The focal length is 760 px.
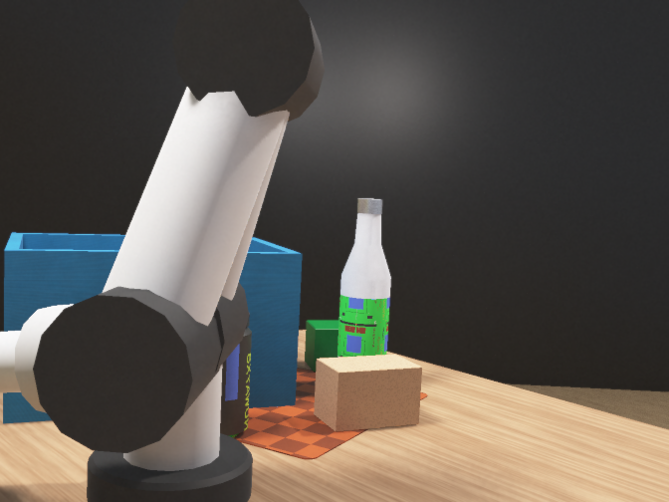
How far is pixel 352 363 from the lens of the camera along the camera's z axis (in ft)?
2.617

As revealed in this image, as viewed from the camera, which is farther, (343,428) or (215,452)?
(343,428)

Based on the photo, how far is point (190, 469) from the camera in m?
0.562

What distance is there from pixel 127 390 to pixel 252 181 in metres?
0.162

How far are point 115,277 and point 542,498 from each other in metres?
0.391

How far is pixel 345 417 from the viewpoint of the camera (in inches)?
30.18

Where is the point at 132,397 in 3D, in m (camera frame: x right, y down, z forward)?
(-0.119, 0.087, 0.449)

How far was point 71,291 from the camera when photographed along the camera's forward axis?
0.748 metres

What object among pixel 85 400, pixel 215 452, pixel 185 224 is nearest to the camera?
pixel 85 400

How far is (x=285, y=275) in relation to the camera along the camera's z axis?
82.7cm

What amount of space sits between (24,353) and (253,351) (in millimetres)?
355

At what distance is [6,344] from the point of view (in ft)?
1.695

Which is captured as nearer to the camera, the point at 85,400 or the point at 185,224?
the point at 85,400

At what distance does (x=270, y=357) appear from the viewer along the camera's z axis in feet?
2.724

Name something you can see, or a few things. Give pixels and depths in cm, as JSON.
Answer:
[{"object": "bottle", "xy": [365, 288], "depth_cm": 89.1}, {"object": "box", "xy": [367, 391], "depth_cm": 77.4}]

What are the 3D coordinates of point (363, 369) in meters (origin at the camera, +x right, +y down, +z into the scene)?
(0.030, 0.120, 0.775)

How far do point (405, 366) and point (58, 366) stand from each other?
0.424 metres

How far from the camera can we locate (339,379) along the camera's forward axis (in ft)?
2.491
